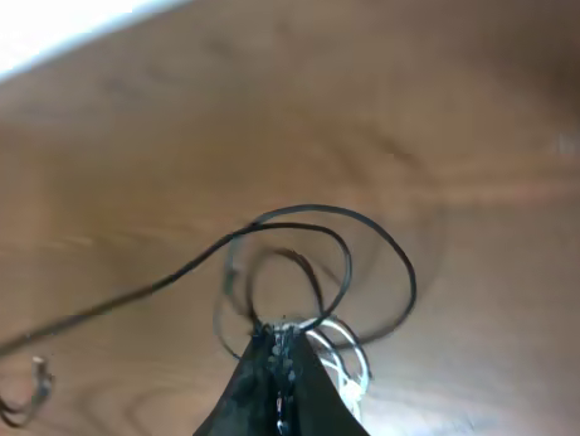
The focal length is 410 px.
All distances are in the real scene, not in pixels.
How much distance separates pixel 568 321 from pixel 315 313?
213 mm

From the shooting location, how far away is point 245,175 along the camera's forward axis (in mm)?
478

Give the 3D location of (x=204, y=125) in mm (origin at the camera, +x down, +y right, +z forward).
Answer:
(-118, -110, 517)

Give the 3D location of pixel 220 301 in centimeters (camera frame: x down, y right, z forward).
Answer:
(9.6, -8.0, 46.7)

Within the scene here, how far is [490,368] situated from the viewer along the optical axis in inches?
13.65

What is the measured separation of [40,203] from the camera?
638 mm

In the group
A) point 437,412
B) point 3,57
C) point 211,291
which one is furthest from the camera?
point 3,57

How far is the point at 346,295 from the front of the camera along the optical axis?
407mm

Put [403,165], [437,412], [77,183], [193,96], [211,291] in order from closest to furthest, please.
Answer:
[437,412], [403,165], [211,291], [193,96], [77,183]

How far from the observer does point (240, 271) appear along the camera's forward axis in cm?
46.1

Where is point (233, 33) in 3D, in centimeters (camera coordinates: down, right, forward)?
(-23.7, -7.3, 51.9)

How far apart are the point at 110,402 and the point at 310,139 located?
0.42 m

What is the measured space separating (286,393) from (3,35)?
816 millimetres

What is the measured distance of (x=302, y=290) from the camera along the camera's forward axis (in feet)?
1.40

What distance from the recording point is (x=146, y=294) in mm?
514

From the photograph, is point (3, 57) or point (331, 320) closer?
point (331, 320)

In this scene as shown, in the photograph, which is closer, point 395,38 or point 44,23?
point 395,38

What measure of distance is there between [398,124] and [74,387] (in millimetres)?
534

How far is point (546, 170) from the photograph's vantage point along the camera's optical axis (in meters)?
0.35

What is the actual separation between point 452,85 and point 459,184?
0.320 feet

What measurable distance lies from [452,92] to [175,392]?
442 mm

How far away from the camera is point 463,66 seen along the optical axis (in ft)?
1.29

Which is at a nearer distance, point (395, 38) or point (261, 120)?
point (395, 38)
